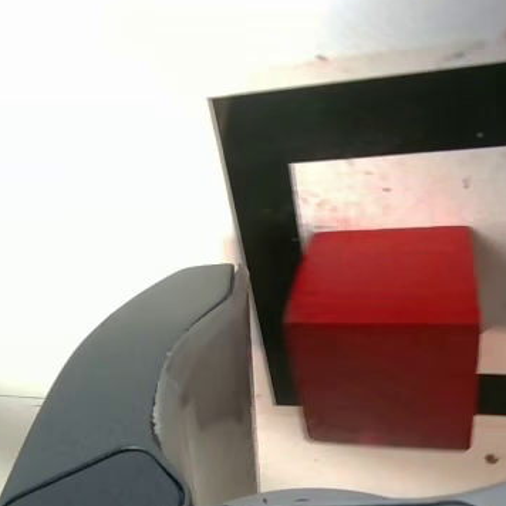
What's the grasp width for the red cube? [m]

0.040 m

